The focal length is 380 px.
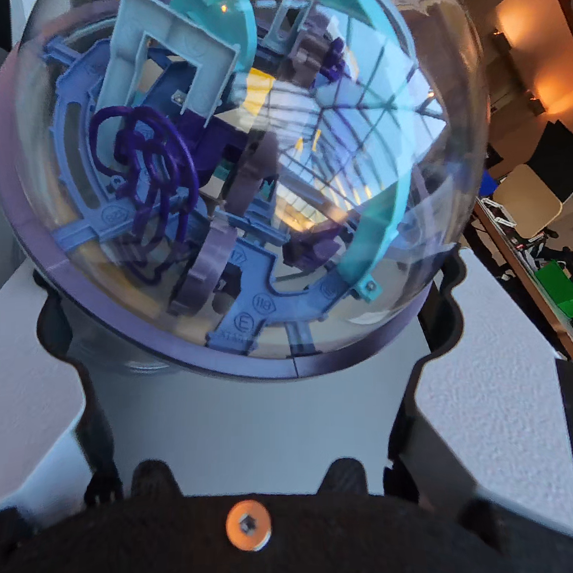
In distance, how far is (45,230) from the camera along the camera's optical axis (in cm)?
9.1

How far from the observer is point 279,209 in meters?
0.093

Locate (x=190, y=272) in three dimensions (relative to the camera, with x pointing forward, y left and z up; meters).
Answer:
(0.094, 0.025, 0.004)

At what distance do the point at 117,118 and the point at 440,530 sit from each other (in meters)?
0.101

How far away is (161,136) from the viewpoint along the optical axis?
0.087 meters

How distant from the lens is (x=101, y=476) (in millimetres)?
125

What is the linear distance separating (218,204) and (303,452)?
0.556ft

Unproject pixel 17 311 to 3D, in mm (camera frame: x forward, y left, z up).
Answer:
(88, 66, -6)

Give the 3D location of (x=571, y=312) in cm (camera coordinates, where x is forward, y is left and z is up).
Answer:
(190.8, -131.6, -10.4)

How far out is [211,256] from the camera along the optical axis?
9.3 centimetres

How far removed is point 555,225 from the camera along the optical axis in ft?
14.847

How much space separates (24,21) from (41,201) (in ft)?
0.300

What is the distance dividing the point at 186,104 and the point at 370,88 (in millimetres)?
45

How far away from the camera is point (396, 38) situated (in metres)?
0.091

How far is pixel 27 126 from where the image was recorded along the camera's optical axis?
9.1 cm

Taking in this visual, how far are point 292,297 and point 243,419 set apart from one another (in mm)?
118

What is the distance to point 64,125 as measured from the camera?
9.0 centimetres

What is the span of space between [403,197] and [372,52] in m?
0.036
